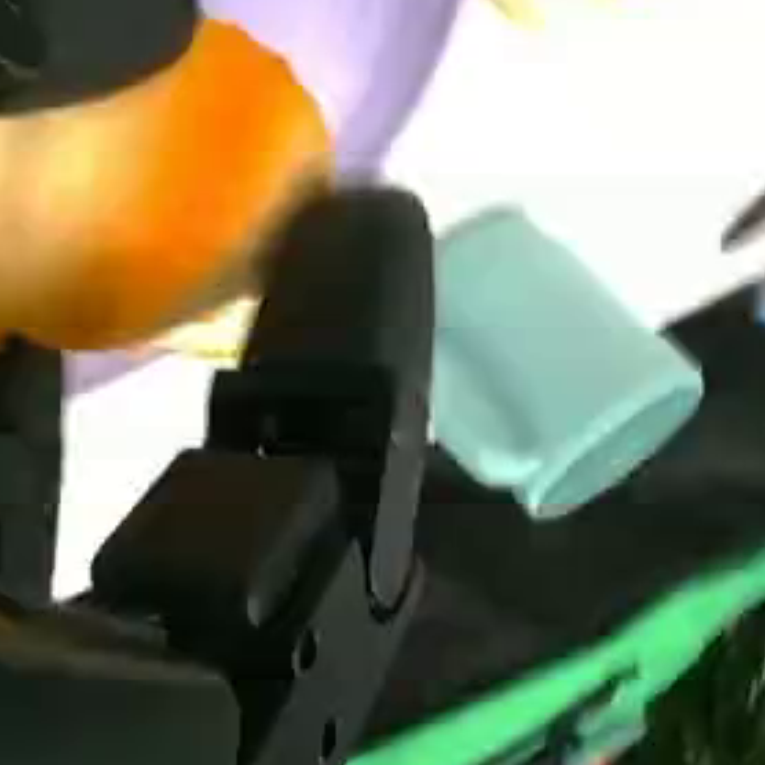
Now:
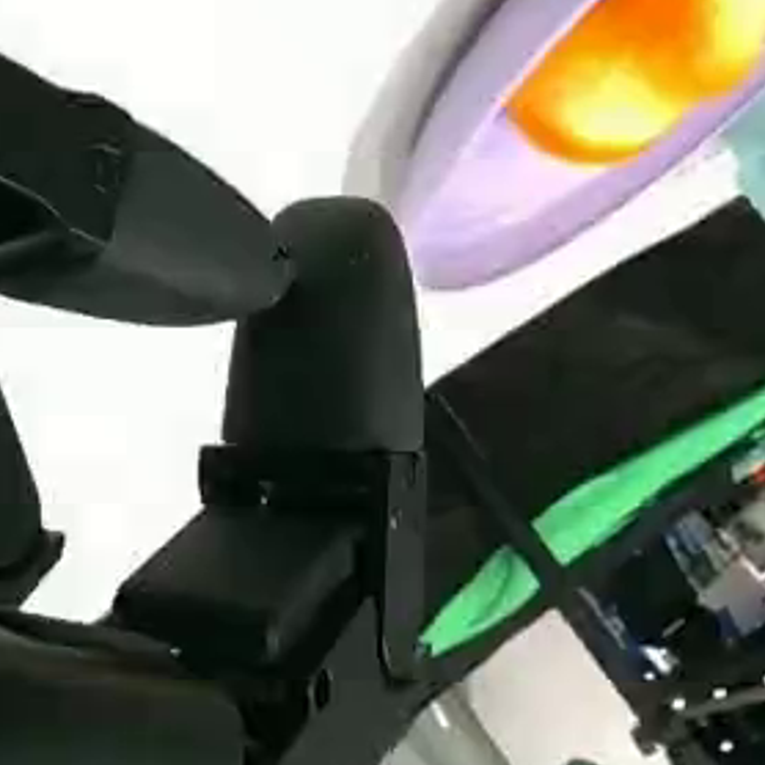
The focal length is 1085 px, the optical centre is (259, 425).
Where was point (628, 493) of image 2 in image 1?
out of view
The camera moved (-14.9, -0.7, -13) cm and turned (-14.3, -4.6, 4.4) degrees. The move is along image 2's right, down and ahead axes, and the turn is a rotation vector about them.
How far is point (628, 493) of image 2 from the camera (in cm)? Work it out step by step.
In image 1: out of view, so can't triangulate
Estimated depth ~ 100.4 cm
